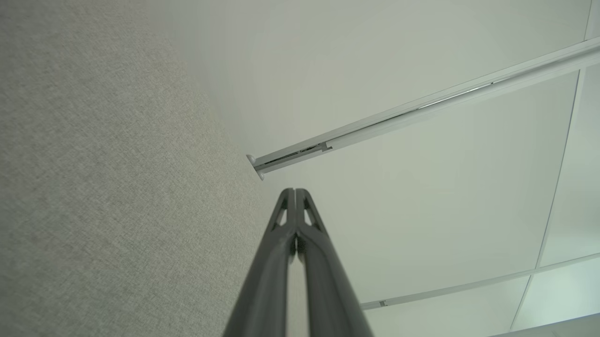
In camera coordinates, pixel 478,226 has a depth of 966 mm.
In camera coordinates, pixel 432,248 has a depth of 1046 mm.
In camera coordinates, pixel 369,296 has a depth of 1273 mm.
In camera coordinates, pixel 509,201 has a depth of 890 mm.
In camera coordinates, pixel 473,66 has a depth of 632 mm.
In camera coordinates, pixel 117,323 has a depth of 145 mm.
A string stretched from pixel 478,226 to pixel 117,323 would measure 1211 mm.
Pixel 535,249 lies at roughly 1046 mm from the camera.
